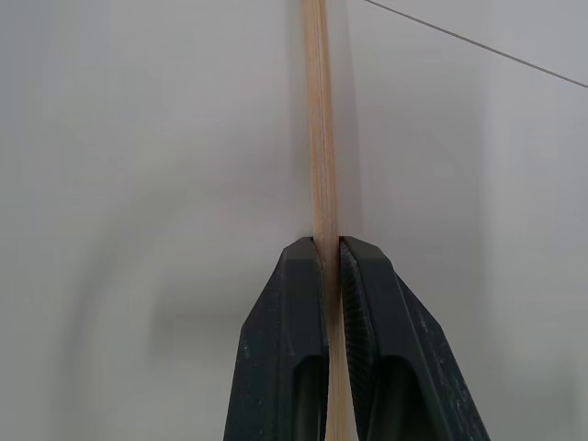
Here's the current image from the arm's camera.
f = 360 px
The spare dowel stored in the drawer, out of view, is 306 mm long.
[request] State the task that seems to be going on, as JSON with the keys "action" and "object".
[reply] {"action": "gripping or positioning", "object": "thin wooden stick"}
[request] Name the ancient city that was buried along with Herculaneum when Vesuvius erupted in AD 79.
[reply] The city of Pompeii was buried along with Herculaneum.
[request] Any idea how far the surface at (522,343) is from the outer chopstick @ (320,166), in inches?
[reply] about 3.0 in
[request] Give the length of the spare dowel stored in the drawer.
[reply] 306 mm
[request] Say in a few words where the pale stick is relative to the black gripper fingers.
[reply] Between the two fingers
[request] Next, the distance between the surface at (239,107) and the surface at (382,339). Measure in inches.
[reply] about 3.1 in
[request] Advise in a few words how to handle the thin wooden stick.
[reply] Grip gently; avoid bending it
